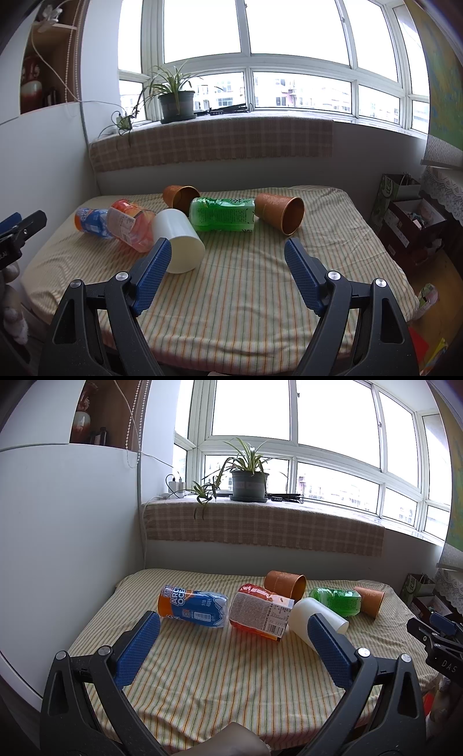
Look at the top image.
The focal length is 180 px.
Determine whether the white cup @ (180, 240) is positioned farther from the camera than the orange cup @ (281, 213).
(a) Yes
(b) No
Answer: (b) No
The red bottle @ (130, 222) to the white cup @ (180, 240), how far?
(a) 16.9 cm
(b) 49.2 cm
(c) 9.9 cm
(d) 28.8 cm
Answer: (c) 9.9 cm
Along the viewing direction, how far away is the tabletop @ (246, 289)?
(a) 21.9 cm
(b) 15.4 cm
Answer: (a) 21.9 cm
what's the real distance the tabletop @ (246, 289) to the potted plant @ (177, 101)
(a) 55.1 cm
(b) 89.9 cm
Answer: (a) 55.1 cm
Camera-to-green bottle @ (222, 216) range?
(a) 64.9 cm
(b) 21.4 cm
(c) 44.8 cm
(d) 30.9 cm
Answer: (d) 30.9 cm
Quick one: the potted plant @ (177, 101) or the red bottle @ (130, 222), which is farther out from the camera?
(a) the potted plant
(b) the red bottle
Answer: (a) the potted plant
How far is the spot at (107, 236) away from the green bottle @ (222, 216)?
(a) 25.2 cm
(b) 43.0 cm
Answer: (a) 25.2 cm
Looking at this photo, what's the depth of the spot at (353, 97)?
(a) 102.6 cm
(b) 149.2 cm
Answer: (a) 102.6 cm
